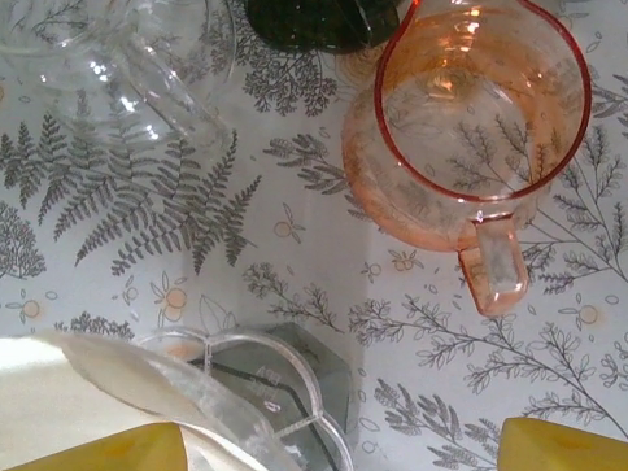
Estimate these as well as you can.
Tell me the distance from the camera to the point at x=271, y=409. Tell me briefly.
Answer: That's 25.6 centimetres.
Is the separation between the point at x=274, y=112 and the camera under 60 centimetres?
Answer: Yes.
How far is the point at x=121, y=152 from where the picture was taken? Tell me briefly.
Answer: Its depth is about 27.9 centimetres.
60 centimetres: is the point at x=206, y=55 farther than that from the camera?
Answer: No.
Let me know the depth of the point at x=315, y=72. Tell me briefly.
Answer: That's 27.0 centimetres.
